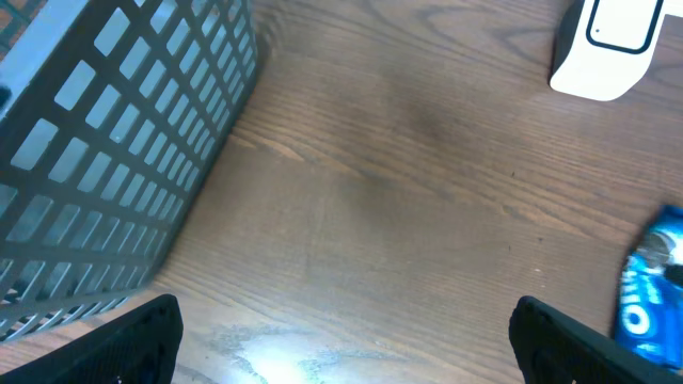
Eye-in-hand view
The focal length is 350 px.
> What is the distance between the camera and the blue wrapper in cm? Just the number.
36.0
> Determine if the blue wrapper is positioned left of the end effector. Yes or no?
No
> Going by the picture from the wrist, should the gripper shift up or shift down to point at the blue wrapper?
down
